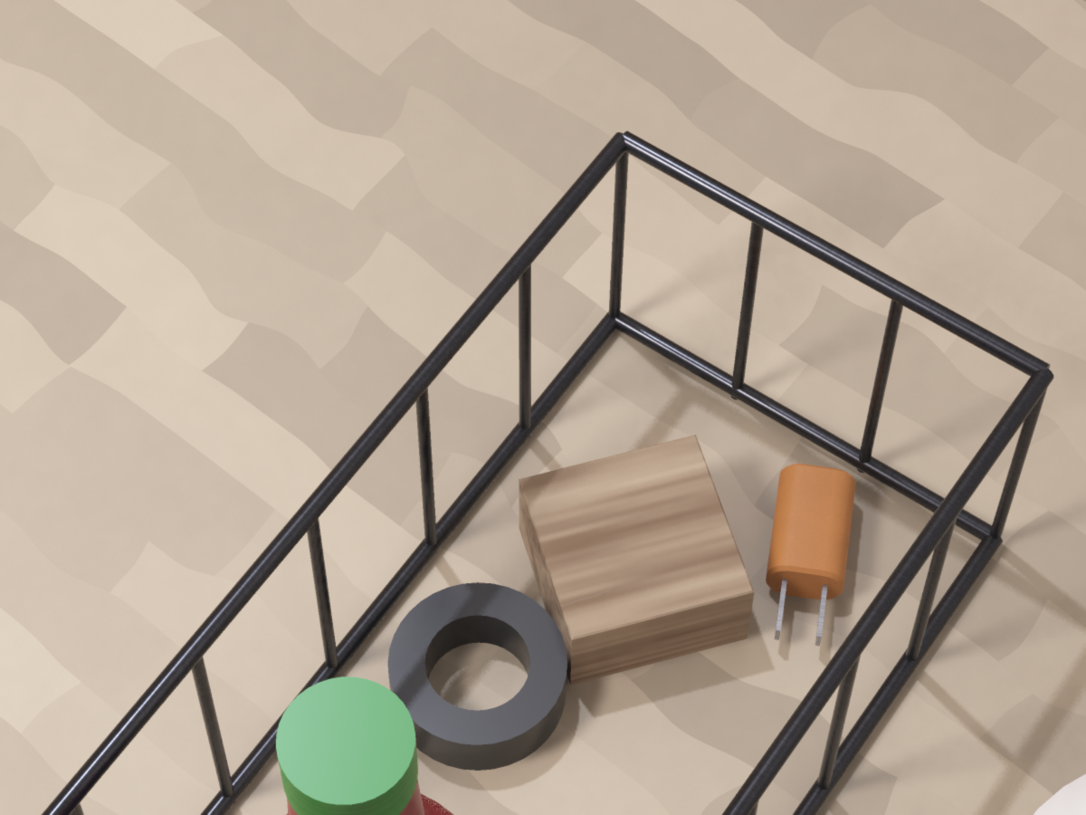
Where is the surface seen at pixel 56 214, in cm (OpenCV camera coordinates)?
(-16.7, -6.6, 94.1)

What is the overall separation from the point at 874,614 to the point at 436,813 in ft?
0.504

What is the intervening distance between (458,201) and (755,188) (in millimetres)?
103

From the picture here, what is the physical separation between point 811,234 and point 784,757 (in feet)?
0.552

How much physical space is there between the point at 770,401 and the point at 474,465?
0.325ft

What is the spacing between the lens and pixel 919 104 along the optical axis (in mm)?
967

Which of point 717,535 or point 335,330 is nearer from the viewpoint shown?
point 717,535

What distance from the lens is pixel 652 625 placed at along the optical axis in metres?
0.829

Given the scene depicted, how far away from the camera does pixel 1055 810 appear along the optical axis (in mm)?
572

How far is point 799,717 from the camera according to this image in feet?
2.389

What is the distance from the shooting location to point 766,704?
2.777 feet

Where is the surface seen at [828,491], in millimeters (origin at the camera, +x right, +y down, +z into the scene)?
(90, 26, 864)

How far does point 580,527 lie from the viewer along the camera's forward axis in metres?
0.841

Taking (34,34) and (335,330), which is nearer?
(335,330)

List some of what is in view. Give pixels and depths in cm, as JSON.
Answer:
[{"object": "charger", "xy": [810, 536], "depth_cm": 85.6}]

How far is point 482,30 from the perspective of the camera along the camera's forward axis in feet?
3.226

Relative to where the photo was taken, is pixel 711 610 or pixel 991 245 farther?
pixel 991 245

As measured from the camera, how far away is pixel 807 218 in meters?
0.941
